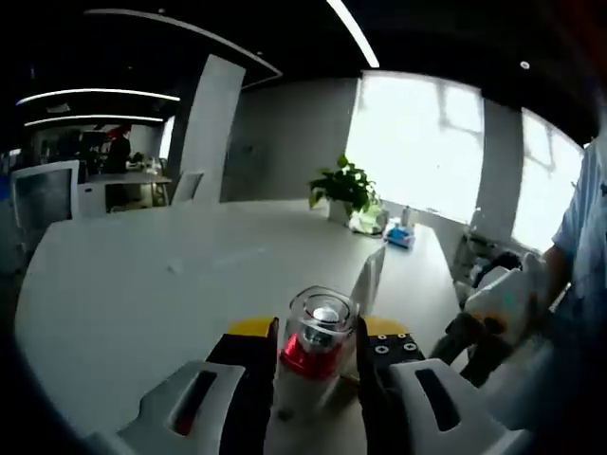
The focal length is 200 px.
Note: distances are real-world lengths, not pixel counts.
Prompt: What's the length of the vector from pixel (390, 242) to pixel (335, 177)? Tell me briefly.
Response: Just about 44.3 centimetres.

Prompt: Compare the depth of pixel (302, 276) and pixel (390, 242); which is closer to the camera? Tell me briefly.
Response: Pixel (302, 276) is nearer the lens.

Prompt: Which has the larger distance to the camera, pixel (335, 177) or pixel (396, 233)? Tell me briefly.
Response: Pixel (335, 177) is further.

Prompt: Work out how far pixel (394, 201) is from the camera's viewpoint. Tell me briefly.
Response: Around 227.2 centimetres.

Prompt: What's the range from the camera to pixel (150, 230)? Tell me briefly.
Response: Its depth is about 50.7 centimetres.

Prompt: Say the depth of pixel (180, 290). Tell me briefly.
Response: Maybe 30.5 centimetres.

